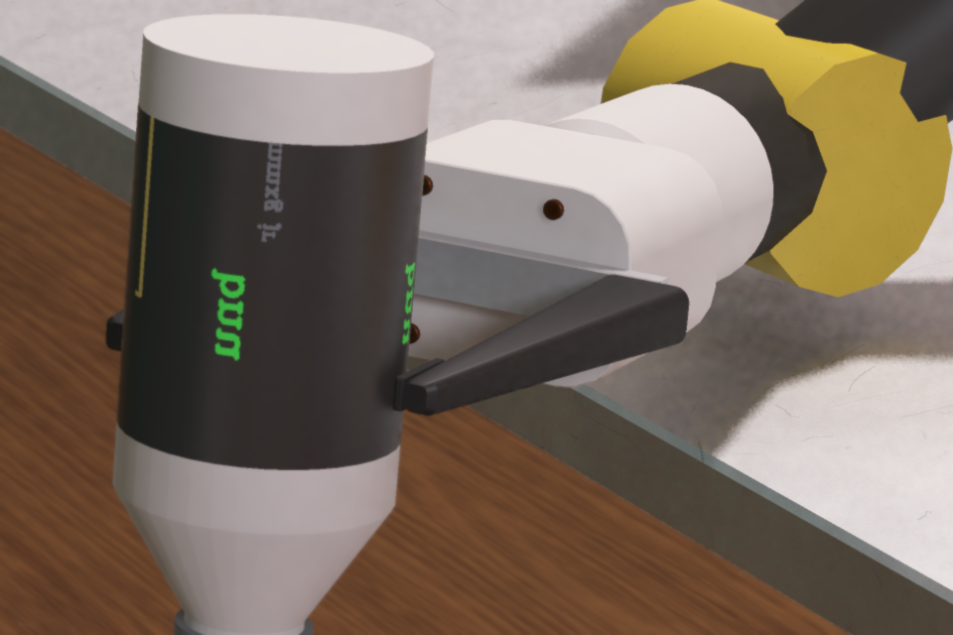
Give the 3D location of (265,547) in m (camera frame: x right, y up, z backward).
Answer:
(-0.044, -0.048, -0.837)

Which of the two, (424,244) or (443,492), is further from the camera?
(443,492)

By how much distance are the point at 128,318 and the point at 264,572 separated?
0.060m

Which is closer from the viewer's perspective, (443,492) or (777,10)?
(777,10)

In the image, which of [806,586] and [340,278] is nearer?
[340,278]

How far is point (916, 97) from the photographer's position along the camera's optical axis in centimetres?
110.7

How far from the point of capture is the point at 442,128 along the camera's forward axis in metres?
1.302

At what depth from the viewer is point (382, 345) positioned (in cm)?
83.7

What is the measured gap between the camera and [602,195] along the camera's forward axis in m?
0.942

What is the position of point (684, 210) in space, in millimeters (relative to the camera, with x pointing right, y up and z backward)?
(50, 26, -971)

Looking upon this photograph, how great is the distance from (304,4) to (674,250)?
0.497m

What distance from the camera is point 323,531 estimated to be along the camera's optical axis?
2.749 feet

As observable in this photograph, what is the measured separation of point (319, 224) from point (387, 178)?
1.8cm

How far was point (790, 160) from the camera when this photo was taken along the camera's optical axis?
1073 millimetres

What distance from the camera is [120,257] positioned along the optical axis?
3274 millimetres

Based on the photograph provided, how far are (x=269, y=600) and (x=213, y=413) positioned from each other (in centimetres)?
4.7

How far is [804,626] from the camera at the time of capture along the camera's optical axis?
256.6cm

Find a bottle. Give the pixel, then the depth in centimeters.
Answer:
(267, 307), 82.1 centimeters
